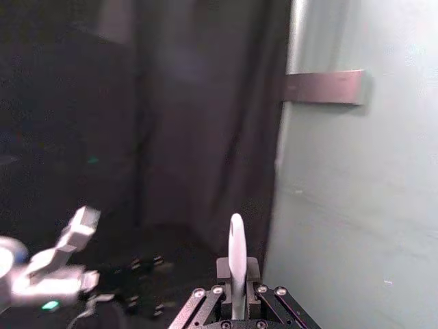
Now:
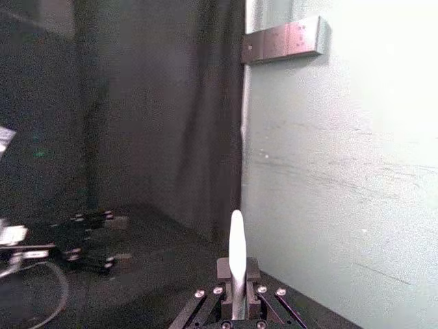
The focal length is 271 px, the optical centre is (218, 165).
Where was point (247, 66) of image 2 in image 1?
[286, 103]
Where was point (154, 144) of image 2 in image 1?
[194, 172]
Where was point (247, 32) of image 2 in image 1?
[288, 72]
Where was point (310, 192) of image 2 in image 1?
[338, 233]
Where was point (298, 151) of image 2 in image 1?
[329, 193]
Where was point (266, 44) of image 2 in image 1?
[307, 89]
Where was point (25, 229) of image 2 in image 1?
[98, 275]
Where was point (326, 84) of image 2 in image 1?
[363, 135]
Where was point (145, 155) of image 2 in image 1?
[186, 182]
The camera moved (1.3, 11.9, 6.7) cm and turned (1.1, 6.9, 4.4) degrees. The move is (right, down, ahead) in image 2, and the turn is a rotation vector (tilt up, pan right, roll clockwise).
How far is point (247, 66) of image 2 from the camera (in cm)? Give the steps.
In image 1: (286, 103)
Lens distortion: small
Without the rotation = (286, 103) rotated by (-1.1, -6.9, -4.4) degrees = (247, 106)
Disparity in y = 106 − 66 = 40 px
Pixels from centre = 106 − 165 = -59 px
Depth = (focal length × move down − pixels from centre × move ahead) / disparity = (271 × 11.9 − (-59) × 6.7) / 40 = (3224.9 − (-395.3)) / 40 = 3620.2 / 40 = 90.5 cm
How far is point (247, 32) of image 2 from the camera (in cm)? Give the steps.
In image 1: (288, 72)
Lens distortion: small
Without the rotation = (288, 72) rotated by (-1.1, -6.9, -4.4) degrees = (247, 76)
Disparity in y = 76 − 32 = 44 px
Pixels from centre = 76 − 165 = -89 px
Depth = (focal length × move down − pixels from centre × move ahead) / disparity = (271 × 11.9 − (-89) × 6.7) / 44 = (3224.9 − (-596.3)) / 44 = 3821.2 / 44 = 86.8 cm
